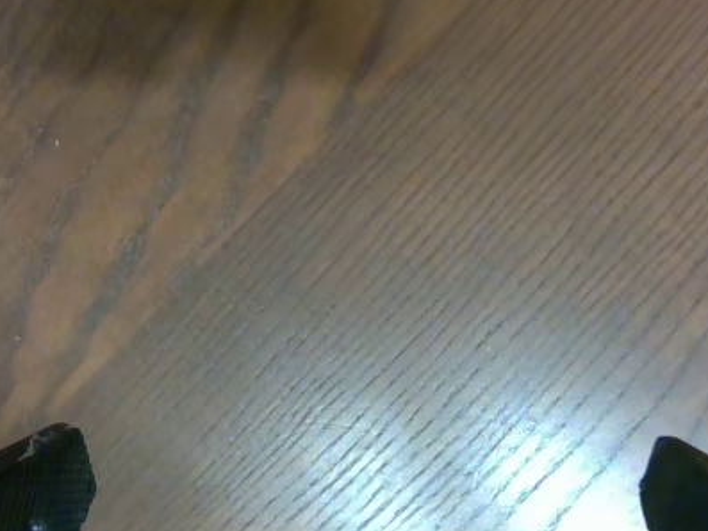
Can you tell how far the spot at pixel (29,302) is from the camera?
~20cm
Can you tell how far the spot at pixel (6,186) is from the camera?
~19cm
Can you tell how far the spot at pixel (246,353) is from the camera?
~20cm
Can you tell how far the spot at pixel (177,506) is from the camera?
~21cm
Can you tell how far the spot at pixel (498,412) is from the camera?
~21cm
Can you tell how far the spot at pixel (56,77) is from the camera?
~18cm
